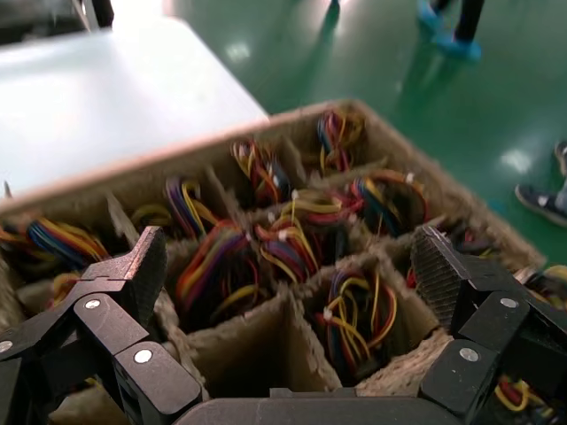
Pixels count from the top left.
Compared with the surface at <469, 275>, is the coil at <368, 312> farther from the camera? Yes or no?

yes

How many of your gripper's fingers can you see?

I can see two gripper fingers.

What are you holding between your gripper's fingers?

Nothing

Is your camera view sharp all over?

No, the image is rather soft, and the background floor and feet are blurry.

